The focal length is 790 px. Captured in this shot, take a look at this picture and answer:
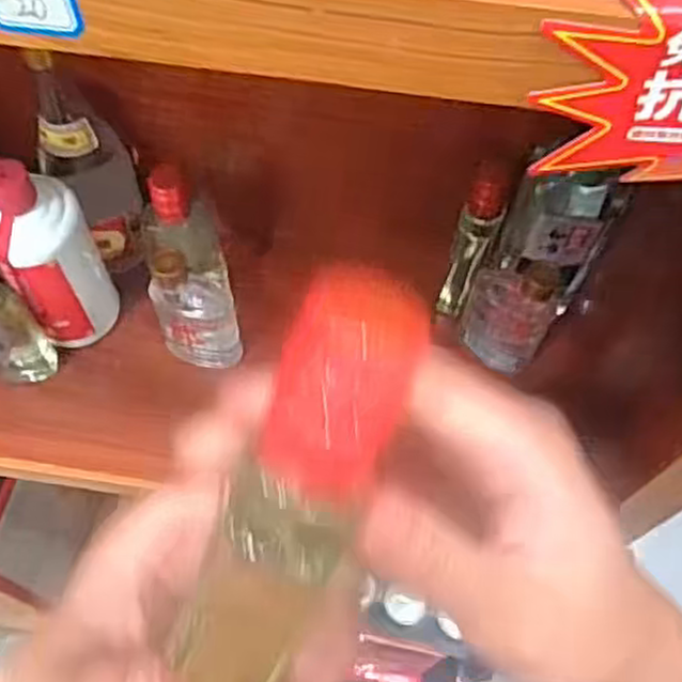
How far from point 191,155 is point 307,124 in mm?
105

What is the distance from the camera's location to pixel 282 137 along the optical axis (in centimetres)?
70.6

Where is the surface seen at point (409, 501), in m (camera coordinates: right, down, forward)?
(0.016, 0.038, 0.185)

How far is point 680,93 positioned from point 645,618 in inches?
5.76

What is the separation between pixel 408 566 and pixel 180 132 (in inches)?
22.30

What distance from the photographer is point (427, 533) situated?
18.9cm

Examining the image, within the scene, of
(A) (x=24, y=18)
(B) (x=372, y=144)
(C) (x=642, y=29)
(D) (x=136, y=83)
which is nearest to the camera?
(C) (x=642, y=29)

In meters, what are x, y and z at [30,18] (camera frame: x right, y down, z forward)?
(-0.085, -0.088, 0.217)

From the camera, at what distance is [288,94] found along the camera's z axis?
691 millimetres

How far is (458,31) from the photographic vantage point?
20.5cm

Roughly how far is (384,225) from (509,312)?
16.5 cm

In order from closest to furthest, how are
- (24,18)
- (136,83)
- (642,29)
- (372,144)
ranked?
(642,29), (24,18), (136,83), (372,144)

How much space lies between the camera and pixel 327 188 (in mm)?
733

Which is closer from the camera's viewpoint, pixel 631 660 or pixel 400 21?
pixel 400 21

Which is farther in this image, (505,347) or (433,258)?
(433,258)

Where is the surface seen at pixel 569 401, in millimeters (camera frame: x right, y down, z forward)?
(200, 53, 700)

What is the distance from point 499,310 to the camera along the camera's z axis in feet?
2.14

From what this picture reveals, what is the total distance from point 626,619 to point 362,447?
0.371 feet

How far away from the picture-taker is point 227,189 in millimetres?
712

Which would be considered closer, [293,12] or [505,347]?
[293,12]

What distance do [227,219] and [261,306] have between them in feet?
0.29

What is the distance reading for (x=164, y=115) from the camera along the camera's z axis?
0.67 meters

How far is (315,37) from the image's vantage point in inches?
8.13
